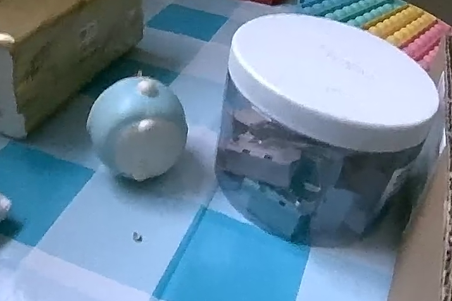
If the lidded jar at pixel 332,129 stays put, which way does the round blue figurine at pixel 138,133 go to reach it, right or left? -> right
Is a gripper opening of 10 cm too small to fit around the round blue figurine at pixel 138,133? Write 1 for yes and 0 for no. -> 0
